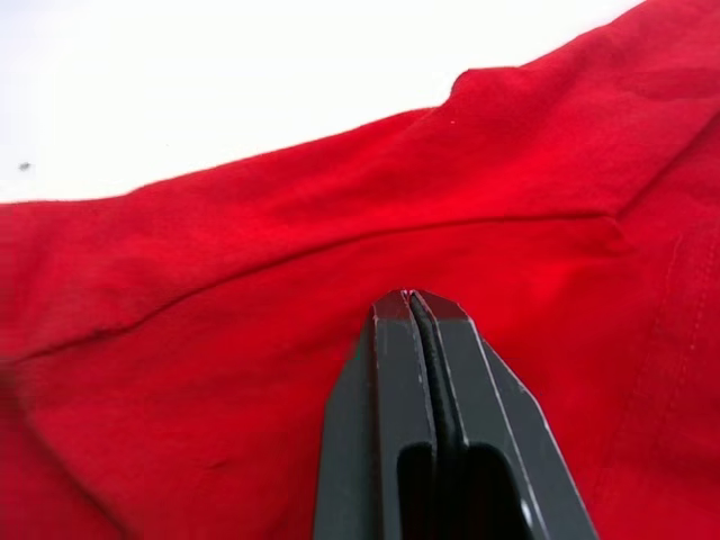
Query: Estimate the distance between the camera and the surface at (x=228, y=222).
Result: 108 millimetres
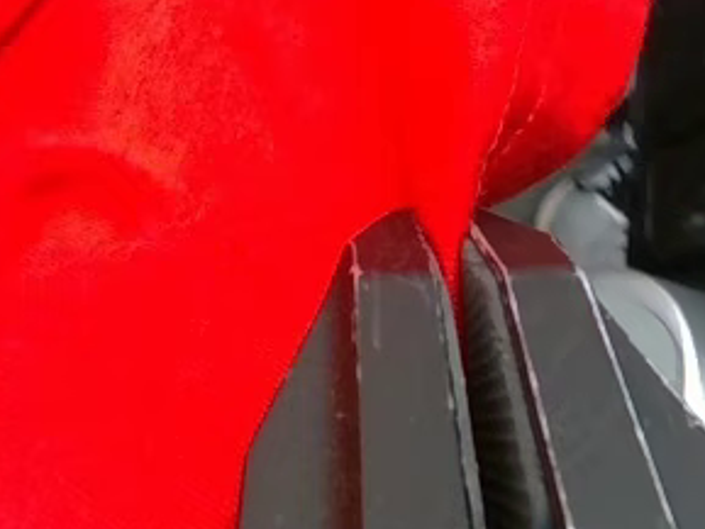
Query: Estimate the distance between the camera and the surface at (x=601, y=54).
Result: 106 millimetres
